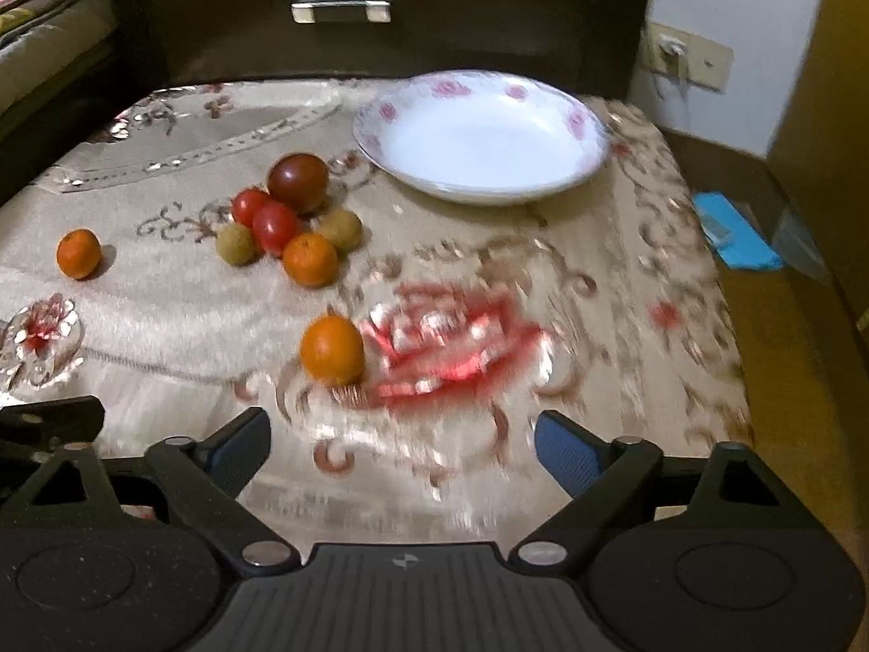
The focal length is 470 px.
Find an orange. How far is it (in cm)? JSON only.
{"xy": [309, 256], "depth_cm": 25.6}
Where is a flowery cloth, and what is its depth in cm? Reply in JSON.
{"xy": [604, 270], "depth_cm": 26.5}
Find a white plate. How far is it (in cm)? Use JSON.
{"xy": [492, 139], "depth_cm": 34.8}
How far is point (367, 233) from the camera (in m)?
0.297
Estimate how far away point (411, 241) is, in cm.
28.9
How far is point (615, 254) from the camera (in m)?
0.273
